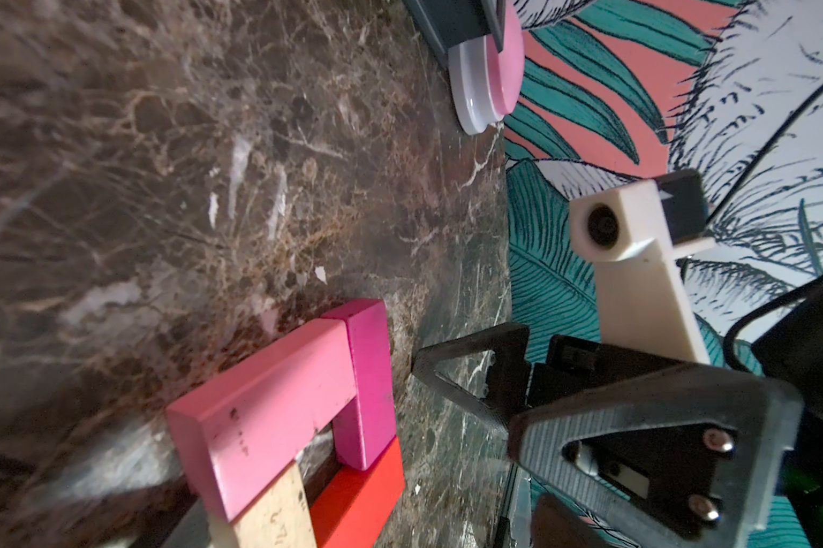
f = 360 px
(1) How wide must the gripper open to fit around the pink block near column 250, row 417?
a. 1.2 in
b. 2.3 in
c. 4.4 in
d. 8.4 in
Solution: a
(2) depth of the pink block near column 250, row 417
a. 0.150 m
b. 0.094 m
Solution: b
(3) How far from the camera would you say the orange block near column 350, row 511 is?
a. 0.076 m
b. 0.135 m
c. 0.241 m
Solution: b
